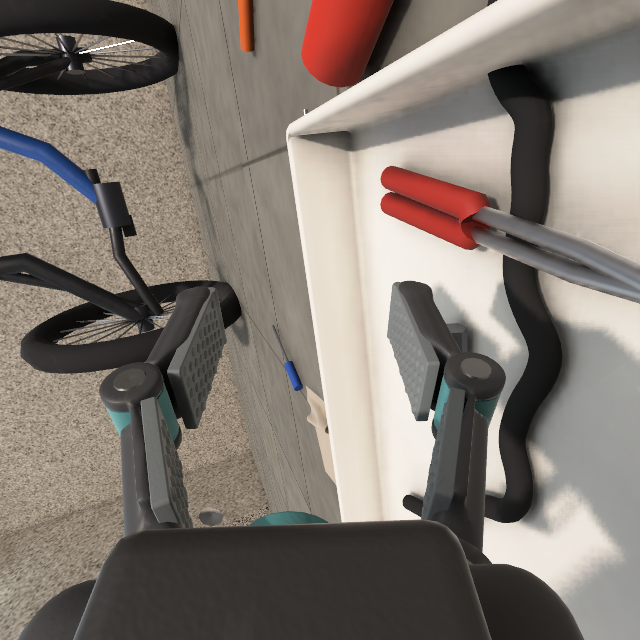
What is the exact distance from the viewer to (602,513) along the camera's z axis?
0.208 metres

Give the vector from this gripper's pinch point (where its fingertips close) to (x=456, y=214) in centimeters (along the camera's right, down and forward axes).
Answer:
(8.3, -6.4, 8.5)

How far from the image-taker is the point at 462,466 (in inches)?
3.06

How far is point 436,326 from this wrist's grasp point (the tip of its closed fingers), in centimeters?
4.5

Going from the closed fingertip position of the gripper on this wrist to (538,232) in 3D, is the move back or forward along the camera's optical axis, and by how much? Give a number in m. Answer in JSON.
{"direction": "forward", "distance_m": 0.037}

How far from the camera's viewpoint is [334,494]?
853 millimetres

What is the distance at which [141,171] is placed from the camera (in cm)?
294.9

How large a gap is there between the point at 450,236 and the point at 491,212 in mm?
32

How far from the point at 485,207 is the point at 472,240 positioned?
19mm

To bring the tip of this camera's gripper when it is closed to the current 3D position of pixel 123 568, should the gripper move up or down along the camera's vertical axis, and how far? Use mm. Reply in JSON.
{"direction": "down", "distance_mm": 17}

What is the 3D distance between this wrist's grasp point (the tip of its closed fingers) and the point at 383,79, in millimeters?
142

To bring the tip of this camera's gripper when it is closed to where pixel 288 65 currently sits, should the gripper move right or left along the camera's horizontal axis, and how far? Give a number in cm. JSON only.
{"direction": "left", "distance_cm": 3.6}

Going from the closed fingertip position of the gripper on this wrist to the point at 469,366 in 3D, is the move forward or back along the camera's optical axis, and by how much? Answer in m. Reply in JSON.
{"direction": "back", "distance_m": 0.037}

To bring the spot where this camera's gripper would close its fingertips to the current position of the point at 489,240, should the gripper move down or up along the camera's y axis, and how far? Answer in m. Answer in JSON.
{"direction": "up", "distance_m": 0.045}

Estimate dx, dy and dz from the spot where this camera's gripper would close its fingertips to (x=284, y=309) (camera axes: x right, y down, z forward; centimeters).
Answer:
(-7.6, -2.7, 74.4)

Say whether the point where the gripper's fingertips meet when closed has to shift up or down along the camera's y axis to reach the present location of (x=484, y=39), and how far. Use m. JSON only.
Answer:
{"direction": "up", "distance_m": 0.103}

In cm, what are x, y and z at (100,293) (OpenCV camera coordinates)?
(-94.5, -11.4, 166.5)

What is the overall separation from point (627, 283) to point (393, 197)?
0.187 m

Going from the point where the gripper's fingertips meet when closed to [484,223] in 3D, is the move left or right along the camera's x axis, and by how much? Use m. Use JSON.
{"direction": "right", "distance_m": 0.093}

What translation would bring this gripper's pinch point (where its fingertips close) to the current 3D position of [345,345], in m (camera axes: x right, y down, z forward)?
(0.034, 0.026, 0.301)
